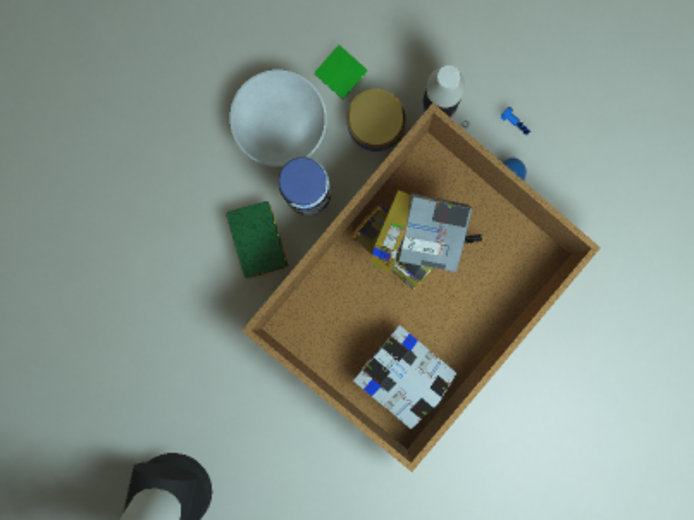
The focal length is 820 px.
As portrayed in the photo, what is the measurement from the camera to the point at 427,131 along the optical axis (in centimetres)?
124.1

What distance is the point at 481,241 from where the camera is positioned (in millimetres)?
1230

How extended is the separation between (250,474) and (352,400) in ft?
0.619

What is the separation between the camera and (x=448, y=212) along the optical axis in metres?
1.103

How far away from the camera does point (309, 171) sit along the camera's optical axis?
1.137m

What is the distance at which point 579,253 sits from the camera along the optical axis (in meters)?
1.163

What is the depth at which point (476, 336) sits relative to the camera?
4.006ft

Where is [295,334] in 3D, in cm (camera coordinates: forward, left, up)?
(122.9, 7.6, -11.2)

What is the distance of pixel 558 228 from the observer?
3.762ft

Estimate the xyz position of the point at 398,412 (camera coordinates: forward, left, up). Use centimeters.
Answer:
(115.3, -7.4, -21.6)

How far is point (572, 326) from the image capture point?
1.221 metres

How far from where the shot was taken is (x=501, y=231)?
1.231 m

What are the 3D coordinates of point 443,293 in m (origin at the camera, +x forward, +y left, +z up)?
(1.227, -0.145, -0.050)
